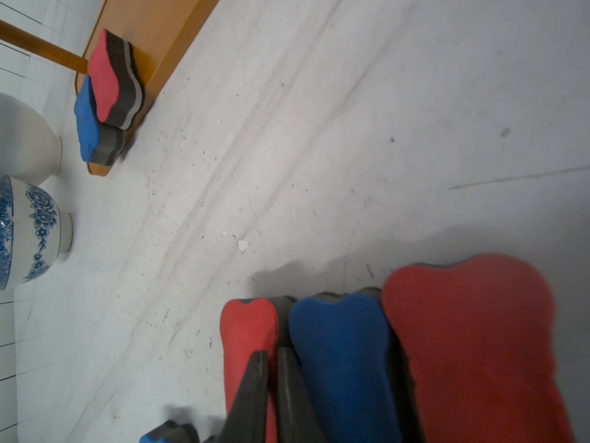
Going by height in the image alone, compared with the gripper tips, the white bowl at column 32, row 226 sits higher.
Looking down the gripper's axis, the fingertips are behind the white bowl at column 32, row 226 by 162 millimetres.
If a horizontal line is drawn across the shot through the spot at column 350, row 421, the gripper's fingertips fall above it.
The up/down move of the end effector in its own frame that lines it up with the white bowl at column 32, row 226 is 31 millimetres down.
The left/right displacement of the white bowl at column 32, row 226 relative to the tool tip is 251 millimetres left.
